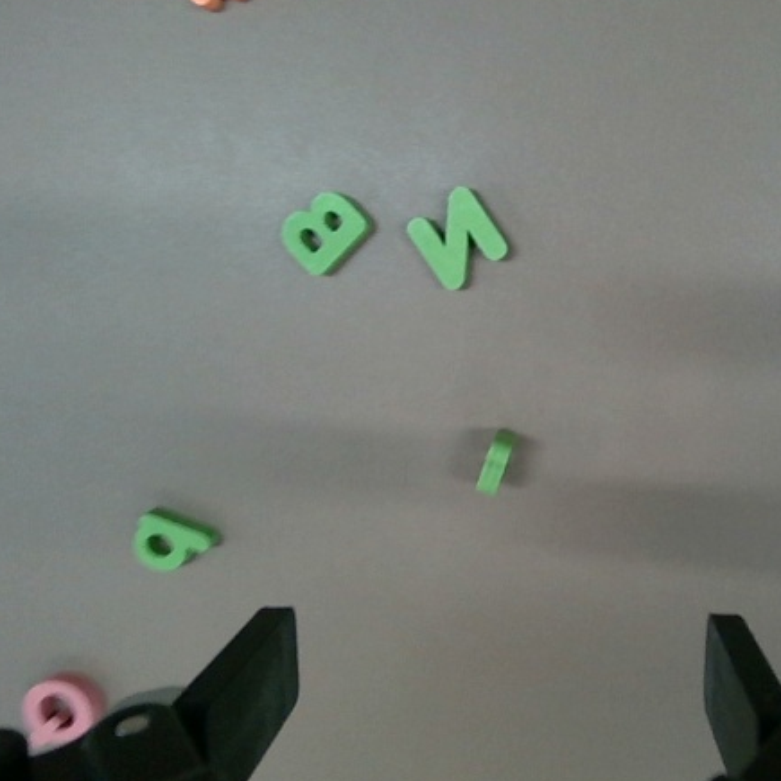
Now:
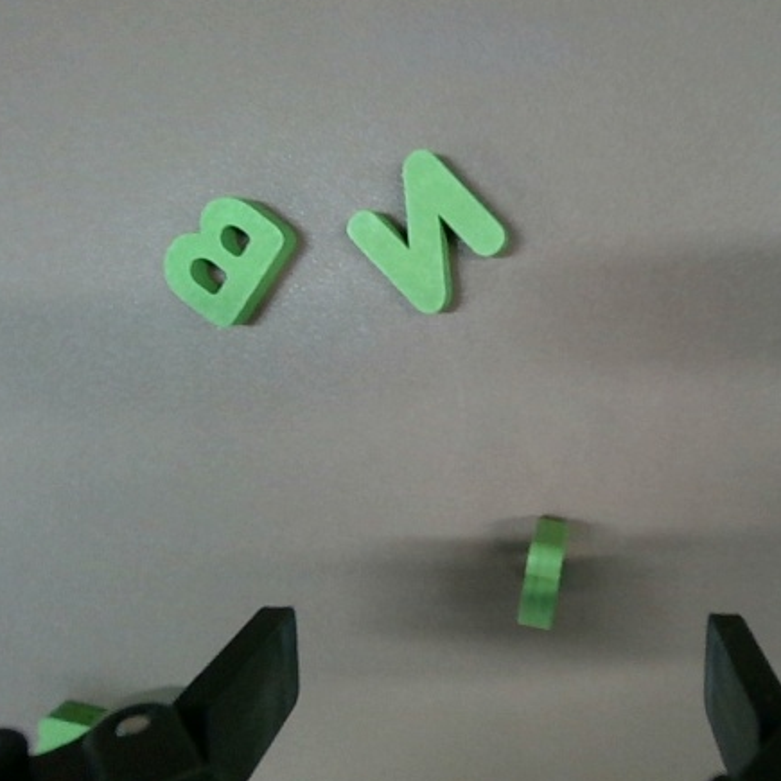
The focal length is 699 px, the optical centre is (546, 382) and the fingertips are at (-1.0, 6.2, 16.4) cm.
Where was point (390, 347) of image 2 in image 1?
[420, 305]
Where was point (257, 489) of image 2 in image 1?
[315, 382]
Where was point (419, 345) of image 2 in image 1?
[439, 307]
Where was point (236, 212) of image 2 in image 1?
[336, 203]
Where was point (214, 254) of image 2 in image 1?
[317, 227]
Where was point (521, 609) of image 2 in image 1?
[479, 481]
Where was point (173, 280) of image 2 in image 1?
[287, 239]
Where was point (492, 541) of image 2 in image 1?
[465, 439]
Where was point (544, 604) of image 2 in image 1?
[494, 480]
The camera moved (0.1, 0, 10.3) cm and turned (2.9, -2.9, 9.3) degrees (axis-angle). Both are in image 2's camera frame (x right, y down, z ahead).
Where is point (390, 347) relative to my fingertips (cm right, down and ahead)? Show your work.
Match in image 1: (420, 305)
Lens distortion: small
Corrected for the turn = (420, 305) rotated by (-2.9, 2.9, -9.3) degrees = (449, 359)
Disparity in x = 449 - 390 = 59 px
Pixels from centre = 449 - 546 = -97 px
Depth = (focal length * move right - pixels from centre * move ahead) / disparity = (699 * 0.1 - (-97) * 10.3) / 59 = (69.9 - (-999.1)) / 59 = 1069 / 59 = 18.1 cm
Right of the camera = (x - centre x) * depth / focal length = (390 - 546) * 18.1 / 699 = -4.0 cm
Down from the camera = (y - centre y) * depth / focal length = (347 - 382) * 18.1 / 699 = -0.9 cm
From the fingertips = (right, down, depth) - fingertips = (-4.0, -0.9, 18.1) - (-1.0, 6.2, 16.4) = (-3.0, -7.1, 1.7) cm
Would closing now pinch that exact spot? no
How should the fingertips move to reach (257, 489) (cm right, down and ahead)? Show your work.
Match in image 1: (315, 382)
Lens distortion: small
Corrected for the turn = (315, 382) rotated by (-2.9, 2.9, -9.3) degrees = (359, 451)
Disparity in x = 359 - 257 = 102 px
Pixels from centre = 359 - 546 = -187 px
Depth = (focal length * move right - pixels from centre * move ahead) / disparity = (699 * 0.1 - (-187) * 10.3) / 102 = (69.9 - (-1926.1)) / 102 = 1996 / 102 = 19.6 cm
Right of the camera = (x - centre x) * depth / focal length = (257 - 546) * 19.6 / 699 = -8.1 cm
Down from the camera = (y - centre y) * depth / focal length = (489 - 382) * 19.6 / 699 = 3.0 cm
From the fingertips = (right, down, depth) - fingertips = (-8.1, 3.0, 19.6) - (-1.0, 6.2, 16.4) = (-7.1, -3.2, 3.2) cm
Would closing now pinch that exact spot? no
